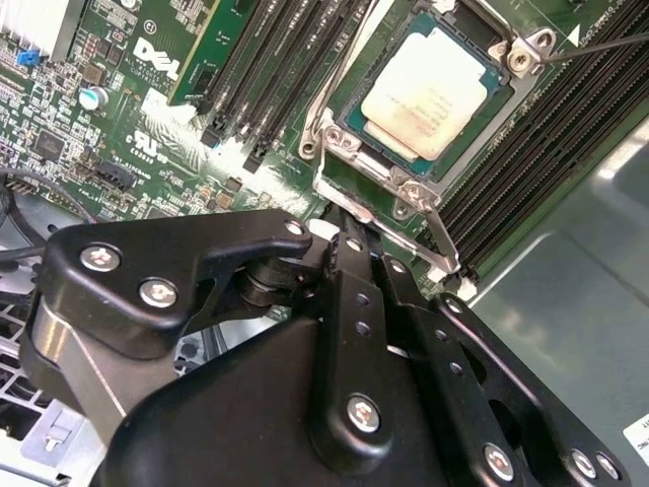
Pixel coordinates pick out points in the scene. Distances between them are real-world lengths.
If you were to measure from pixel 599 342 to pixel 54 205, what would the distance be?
25.2 centimetres

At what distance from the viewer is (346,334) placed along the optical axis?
0.078 m

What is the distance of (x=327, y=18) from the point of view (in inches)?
6.35

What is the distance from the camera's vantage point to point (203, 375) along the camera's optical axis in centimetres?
6.4

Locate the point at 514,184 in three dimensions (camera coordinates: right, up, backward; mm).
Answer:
(93, 28, -195)

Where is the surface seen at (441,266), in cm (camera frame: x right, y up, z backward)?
(5.7, -1.2, -19.3)

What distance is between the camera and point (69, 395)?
73 millimetres

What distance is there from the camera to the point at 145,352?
6.6 cm

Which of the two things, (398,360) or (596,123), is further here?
(596,123)

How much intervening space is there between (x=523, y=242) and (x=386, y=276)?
0.407ft

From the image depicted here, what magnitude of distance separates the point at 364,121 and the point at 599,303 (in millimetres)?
121

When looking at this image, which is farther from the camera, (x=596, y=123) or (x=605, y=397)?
(x=596, y=123)

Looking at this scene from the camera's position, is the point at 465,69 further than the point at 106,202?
No

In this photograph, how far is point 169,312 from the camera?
6.6 cm

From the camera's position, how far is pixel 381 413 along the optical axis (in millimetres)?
64

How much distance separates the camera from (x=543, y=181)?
19.4cm

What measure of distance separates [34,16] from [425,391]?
0.193m
